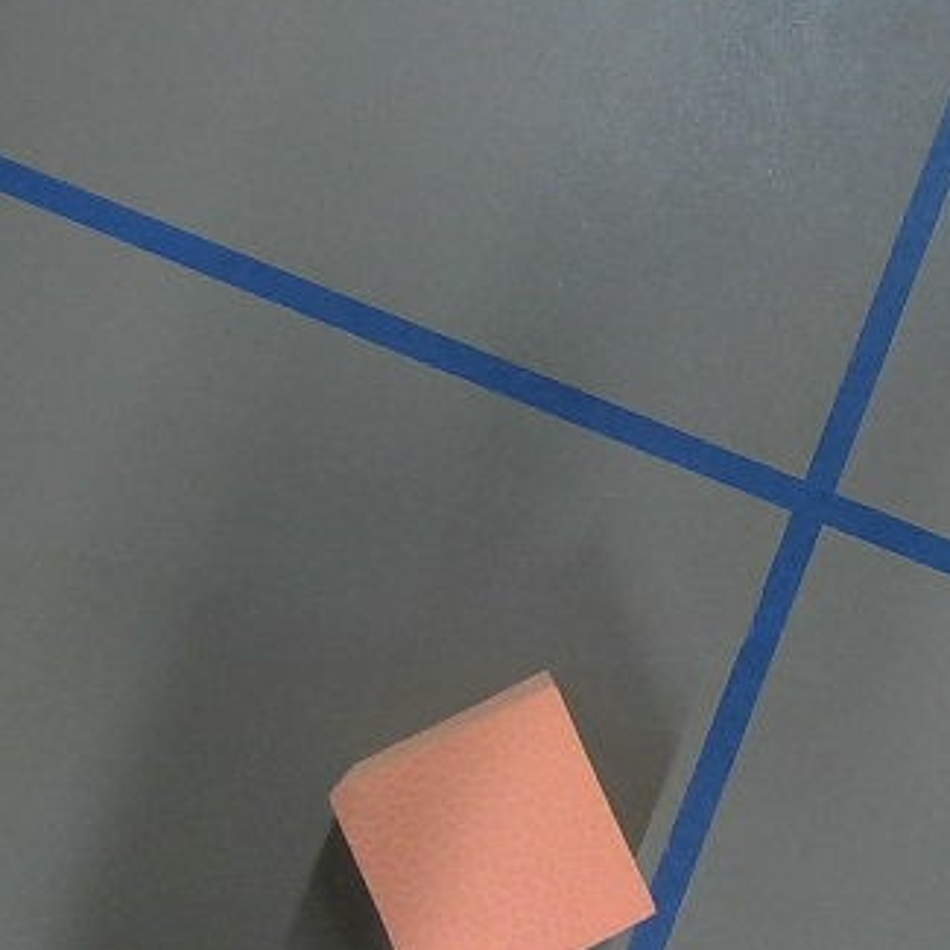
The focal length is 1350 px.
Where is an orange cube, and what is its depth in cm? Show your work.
Pixel: (486, 840)
Endpoints: (379, 904), (601, 793)
Apparent size = sqrt((601 - 379)**2 + (904 - 793)**2) = 248 px
Actual size ~ 5.9 cm
Distance from the camera = focal length * actual size / apparent size = 1350 * 5.9 / 248 = 32.1 cm
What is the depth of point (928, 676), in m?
0.40
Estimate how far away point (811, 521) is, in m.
0.41
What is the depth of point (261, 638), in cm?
38.8
